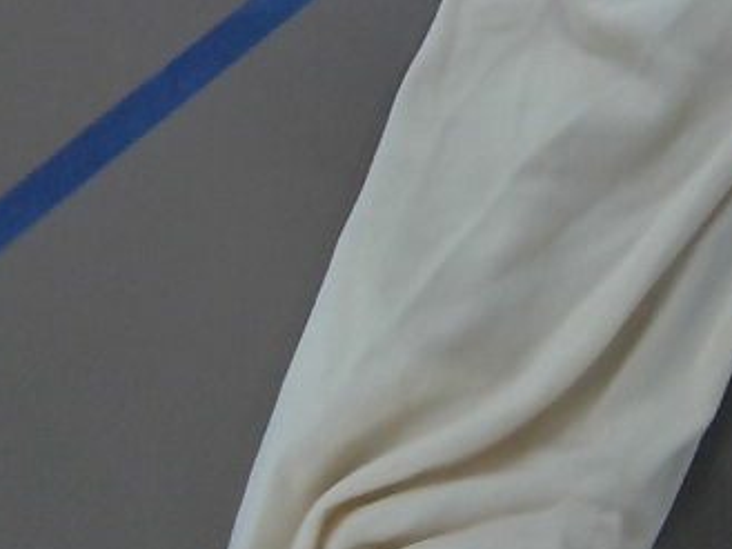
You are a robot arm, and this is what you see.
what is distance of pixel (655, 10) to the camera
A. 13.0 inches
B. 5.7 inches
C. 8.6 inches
C
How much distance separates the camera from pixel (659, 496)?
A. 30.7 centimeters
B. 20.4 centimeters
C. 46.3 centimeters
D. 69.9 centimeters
B
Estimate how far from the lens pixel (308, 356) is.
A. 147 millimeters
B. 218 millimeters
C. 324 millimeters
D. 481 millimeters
B
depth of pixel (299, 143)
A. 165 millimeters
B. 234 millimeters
B
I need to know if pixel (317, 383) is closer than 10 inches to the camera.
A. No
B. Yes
B
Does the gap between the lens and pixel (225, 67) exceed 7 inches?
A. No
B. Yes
B
